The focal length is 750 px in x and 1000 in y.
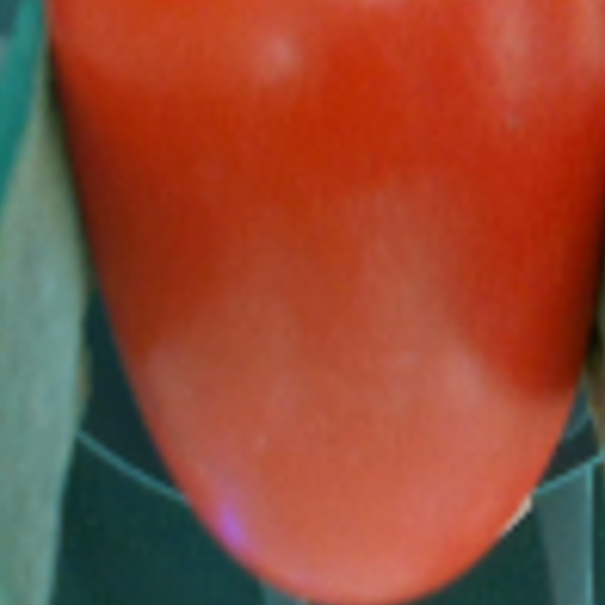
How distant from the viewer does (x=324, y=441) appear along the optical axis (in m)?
0.07

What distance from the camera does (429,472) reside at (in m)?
0.07

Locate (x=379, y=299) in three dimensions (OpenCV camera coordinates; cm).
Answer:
(0.7, 0.0, 6.4)

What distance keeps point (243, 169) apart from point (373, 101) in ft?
0.04

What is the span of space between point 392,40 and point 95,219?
3.1 cm

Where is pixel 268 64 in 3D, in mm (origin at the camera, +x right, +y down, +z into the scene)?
(-3, -13, 57)

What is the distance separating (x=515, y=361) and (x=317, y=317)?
0.02 m

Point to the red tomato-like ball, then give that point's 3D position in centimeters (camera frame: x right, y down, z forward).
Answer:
[330, 206], at (0.2, -0.6, 6.0)

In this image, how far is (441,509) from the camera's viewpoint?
74 millimetres

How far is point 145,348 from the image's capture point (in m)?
0.07

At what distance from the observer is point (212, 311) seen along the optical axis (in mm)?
66

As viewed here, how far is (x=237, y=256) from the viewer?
0.06 meters

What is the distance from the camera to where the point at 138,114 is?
0.199ft

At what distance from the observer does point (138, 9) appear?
0.06 m
